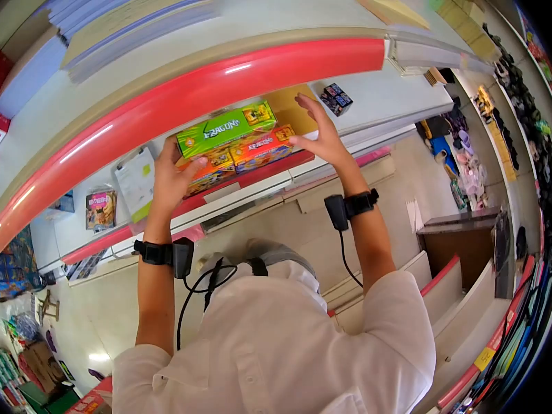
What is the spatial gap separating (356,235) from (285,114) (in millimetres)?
354

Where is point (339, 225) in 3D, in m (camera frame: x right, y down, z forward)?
(0.123, 0.036, 0.394)

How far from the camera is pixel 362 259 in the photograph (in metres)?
0.372

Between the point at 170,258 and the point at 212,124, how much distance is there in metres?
0.231

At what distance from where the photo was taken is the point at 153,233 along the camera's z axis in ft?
0.970

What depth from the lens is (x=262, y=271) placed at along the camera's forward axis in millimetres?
444

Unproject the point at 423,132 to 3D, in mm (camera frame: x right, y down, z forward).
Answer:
(1589, -754, 1744)

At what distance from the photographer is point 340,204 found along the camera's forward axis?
0.384 meters

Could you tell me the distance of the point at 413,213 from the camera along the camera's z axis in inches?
63.83

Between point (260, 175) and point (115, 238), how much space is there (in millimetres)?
427

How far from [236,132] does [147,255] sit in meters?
0.242

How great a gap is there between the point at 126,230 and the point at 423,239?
2000 mm

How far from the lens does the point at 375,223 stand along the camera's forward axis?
1.163 feet

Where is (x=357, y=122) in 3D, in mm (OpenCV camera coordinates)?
(342, -338, 777)

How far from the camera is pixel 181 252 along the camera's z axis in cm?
31.2

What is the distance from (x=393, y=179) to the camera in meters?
1.490

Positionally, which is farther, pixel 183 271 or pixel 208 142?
pixel 183 271

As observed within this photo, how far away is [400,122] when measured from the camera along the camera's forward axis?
2.135ft

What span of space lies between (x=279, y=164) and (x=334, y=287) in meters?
1.098
